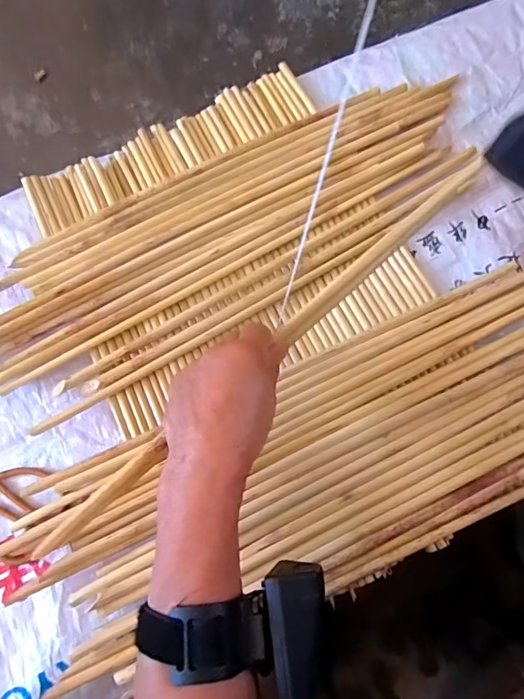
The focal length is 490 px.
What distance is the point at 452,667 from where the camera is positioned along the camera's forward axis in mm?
623

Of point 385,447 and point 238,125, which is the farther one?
point 238,125

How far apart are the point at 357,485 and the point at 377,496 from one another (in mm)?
18

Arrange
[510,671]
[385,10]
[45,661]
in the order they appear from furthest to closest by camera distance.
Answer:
[385,10]
[510,671]
[45,661]

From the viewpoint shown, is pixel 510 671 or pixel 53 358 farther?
pixel 510 671

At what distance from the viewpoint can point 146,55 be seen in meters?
0.927

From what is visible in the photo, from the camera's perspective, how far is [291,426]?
0.428 metres

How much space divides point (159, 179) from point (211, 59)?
560 millimetres

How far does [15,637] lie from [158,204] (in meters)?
0.402

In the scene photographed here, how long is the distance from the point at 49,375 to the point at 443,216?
0.417m

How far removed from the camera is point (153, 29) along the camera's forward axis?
941mm

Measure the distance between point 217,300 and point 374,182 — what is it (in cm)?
19.7

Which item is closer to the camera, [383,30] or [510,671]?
[510,671]

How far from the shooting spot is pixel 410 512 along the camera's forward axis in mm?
397

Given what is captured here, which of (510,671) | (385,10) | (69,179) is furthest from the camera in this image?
(385,10)

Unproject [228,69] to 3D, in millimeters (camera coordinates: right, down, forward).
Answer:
(-64, -527, 925)

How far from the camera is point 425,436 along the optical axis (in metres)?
0.416

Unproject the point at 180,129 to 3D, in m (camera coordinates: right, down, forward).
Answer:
(-0.086, -0.234, 0.522)

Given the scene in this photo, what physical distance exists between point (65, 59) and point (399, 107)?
72.0 cm

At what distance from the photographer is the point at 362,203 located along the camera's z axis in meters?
0.492

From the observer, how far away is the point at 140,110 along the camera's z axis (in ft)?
2.944

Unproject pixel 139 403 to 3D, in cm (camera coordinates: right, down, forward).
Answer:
(-11.2, 4.9, 45.1)

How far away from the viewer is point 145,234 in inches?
18.63
